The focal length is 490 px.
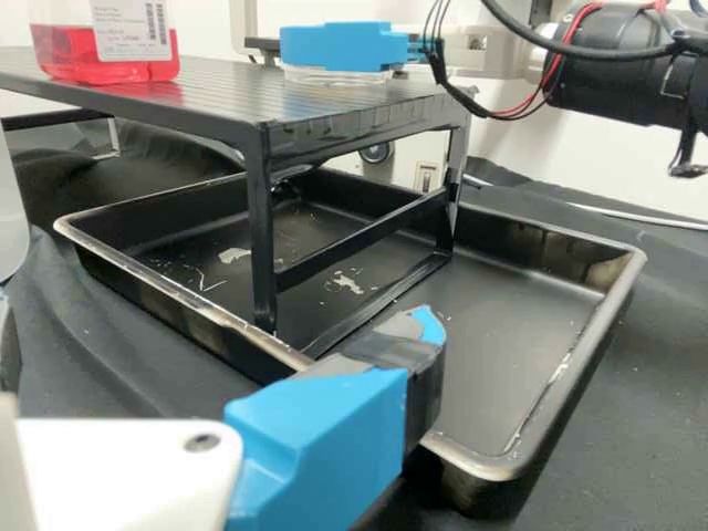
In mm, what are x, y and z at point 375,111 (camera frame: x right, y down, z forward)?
(14, -91, 287)

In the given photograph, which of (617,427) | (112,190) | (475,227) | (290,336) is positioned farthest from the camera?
(112,190)

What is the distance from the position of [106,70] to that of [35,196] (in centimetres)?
29.9

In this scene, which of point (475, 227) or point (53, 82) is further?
point (475, 227)

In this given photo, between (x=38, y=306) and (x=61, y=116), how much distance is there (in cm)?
47.2

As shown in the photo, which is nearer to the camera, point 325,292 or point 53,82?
point 53,82

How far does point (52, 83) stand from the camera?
316 mm

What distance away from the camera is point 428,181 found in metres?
0.579

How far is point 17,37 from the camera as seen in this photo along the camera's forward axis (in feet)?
2.560

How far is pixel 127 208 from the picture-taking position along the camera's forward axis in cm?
41.9

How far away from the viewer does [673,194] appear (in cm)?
61.7

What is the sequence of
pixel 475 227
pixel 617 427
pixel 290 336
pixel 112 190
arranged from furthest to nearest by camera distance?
pixel 112 190
pixel 475 227
pixel 290 336
pixel 617 427

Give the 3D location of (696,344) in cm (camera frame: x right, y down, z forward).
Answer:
(23.9, 5.4, 34.8)

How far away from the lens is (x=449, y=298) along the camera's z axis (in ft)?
1.275

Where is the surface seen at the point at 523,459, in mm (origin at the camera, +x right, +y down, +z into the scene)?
(67, 75, 194)

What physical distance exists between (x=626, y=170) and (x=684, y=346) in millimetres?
364

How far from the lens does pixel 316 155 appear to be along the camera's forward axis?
255 millimetres

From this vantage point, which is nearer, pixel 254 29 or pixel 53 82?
pixel 53 82

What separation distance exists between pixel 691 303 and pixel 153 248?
1.480 ft

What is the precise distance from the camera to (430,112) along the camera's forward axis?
34.5cm

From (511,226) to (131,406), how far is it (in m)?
0.326

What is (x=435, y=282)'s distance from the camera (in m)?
0.409

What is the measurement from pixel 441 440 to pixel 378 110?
0.185m
